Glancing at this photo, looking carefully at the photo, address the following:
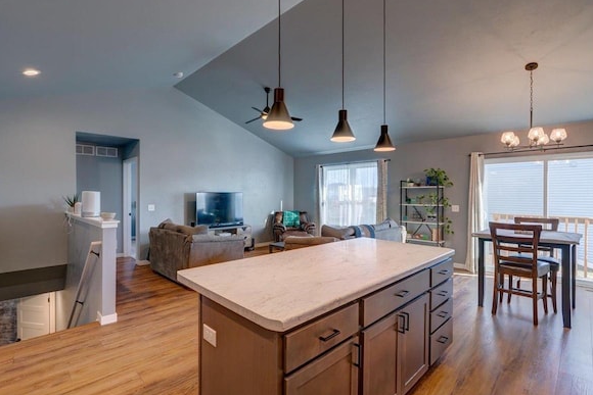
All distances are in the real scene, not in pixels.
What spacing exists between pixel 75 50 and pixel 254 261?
3.03 m

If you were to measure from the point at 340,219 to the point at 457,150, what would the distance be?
10.3 ft

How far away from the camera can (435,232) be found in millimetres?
5936

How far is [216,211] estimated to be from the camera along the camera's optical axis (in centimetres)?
672

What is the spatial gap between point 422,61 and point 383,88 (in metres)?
0.69

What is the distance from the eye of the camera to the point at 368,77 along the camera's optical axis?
4450 mm

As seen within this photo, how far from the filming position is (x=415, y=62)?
3944mm

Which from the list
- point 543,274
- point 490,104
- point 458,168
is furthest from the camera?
point 458,168

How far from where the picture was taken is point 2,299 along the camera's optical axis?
4.48 meters

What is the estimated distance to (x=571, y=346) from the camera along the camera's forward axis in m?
2.83

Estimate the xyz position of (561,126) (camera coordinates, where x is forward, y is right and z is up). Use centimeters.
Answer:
(475, 416, 113)

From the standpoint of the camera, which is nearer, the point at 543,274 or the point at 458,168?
the point at 543,274

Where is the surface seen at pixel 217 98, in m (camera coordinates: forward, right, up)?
(6.21, -1.66, 2.07)

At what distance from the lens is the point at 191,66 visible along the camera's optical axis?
470cm

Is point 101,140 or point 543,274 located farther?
point 101,140

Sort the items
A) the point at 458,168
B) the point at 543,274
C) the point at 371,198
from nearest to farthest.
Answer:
the point at 543,274
the point at 458,168
the point at 371,198

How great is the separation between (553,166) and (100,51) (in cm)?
666

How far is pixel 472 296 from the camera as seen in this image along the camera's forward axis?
4.18 meters

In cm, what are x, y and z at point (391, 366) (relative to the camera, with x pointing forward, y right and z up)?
(179, 55, -99)

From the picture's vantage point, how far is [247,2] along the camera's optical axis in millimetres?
2964

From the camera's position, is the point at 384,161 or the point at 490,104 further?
the point at 384,161

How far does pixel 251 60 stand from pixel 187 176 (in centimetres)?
304

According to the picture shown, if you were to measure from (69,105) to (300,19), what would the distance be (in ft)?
13.8
